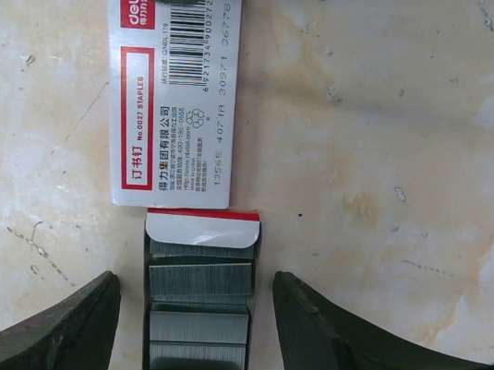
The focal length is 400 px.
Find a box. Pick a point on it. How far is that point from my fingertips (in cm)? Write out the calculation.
Where the fingertips would meet: pixel (198, 279), depth ≈ 14.9 cm
Box: pixel (172, 36), depth ≈ 11.6 cm
Ahead = object depth - fingertip depth = 11.6 - 14.9 = -3.3 cm
Right of the fingertips ≈ -0.7 cm
Down from the fingertips ≈ -7.5 cm
Distance = √(ahead² + right² + down²) = √((-3.3)² + (-0.7)² + (-7.5)²) = 8.2 cm
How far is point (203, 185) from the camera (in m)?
0.13
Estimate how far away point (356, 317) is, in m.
0.10
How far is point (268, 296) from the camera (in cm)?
15.4
